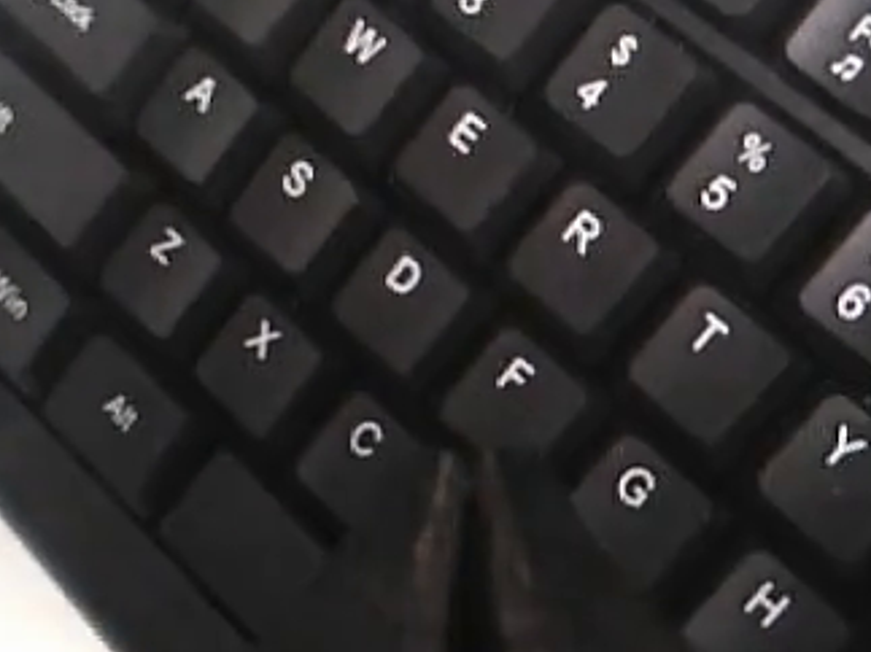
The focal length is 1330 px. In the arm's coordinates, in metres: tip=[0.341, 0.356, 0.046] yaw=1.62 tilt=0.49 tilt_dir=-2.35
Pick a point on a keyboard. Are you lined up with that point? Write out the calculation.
Keyboard: at (427, 66)
Spot straight below the gripper: (571, 527)
Offset right in the picture: about -0.020 m
Offset up in the picture: about 0.056 m
Picture right, in the arm's axes = (cos(yaw), sin(yaw)) = (cos(1.62), sin(1.62)) = (-0.049, 0.999)
Picture up, in the arm's axes = (-sin(yaw), cos(yaw)) = (-0.999, -0.049)
Move = offset right * picture right + offset up * picture up = -0.020 * (-0.049, 0.999) + 0.056 * (-0.999, -0.049) = (-0.055, -0.023) m
Target = tip + move = (0.341, 0.356) + (-0.055, -0.023) = (0.286, 0.333) m
Distance to move = sqrt((-0.055)^2 + (-0.023)^2) = 0.060 m
Lined up (within 0.02 m)? 0.060 >= 0.02, so no
